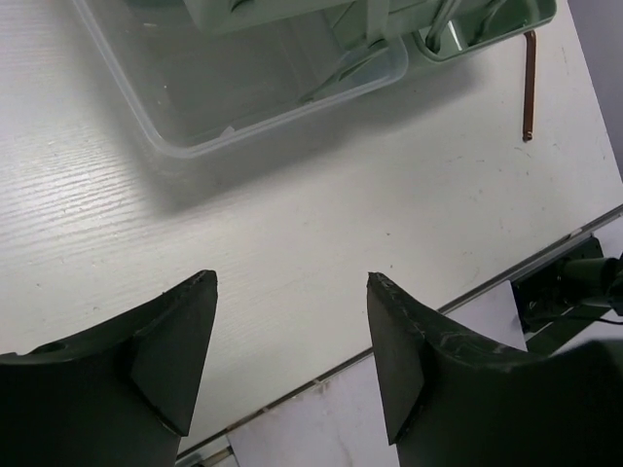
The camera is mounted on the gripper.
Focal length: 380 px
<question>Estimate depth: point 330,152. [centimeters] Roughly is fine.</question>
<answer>39 cm</answer>
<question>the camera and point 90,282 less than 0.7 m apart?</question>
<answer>yes</answer>
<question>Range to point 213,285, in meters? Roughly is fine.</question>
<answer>0.15 m</answer>
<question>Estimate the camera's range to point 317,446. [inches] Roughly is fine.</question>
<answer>14 in</answer>
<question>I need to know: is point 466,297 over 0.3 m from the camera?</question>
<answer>yes</answer>
